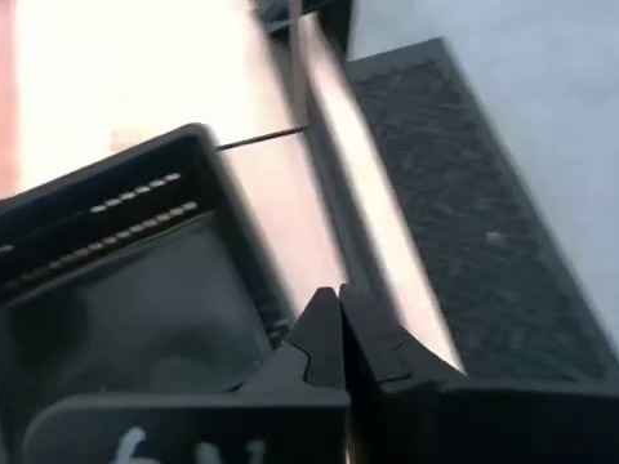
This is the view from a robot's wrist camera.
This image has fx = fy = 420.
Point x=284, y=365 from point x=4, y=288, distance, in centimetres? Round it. 23 centimetres.
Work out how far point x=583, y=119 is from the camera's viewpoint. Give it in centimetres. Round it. 134 centimetres.
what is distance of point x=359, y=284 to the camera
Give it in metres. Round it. 0.23 metres.
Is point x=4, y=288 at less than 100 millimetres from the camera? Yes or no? No.
